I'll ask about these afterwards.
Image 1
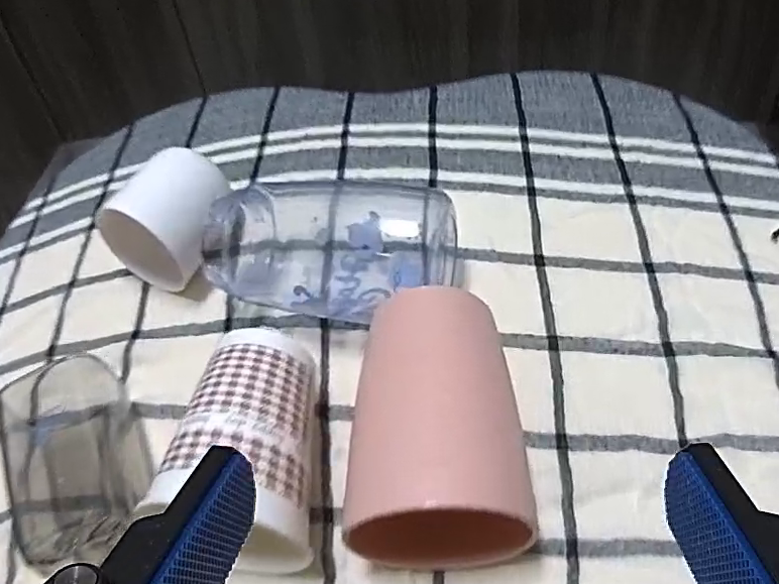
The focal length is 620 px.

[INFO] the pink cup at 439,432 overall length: 0.121 meters
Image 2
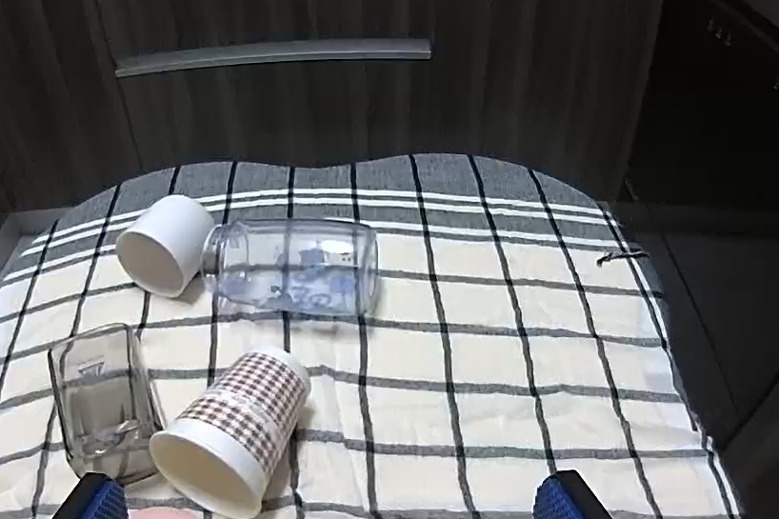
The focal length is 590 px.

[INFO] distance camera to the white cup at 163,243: 0.429 meters
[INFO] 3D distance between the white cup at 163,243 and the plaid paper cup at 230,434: 0.184 meters
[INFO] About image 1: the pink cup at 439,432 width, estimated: 0.066 meters
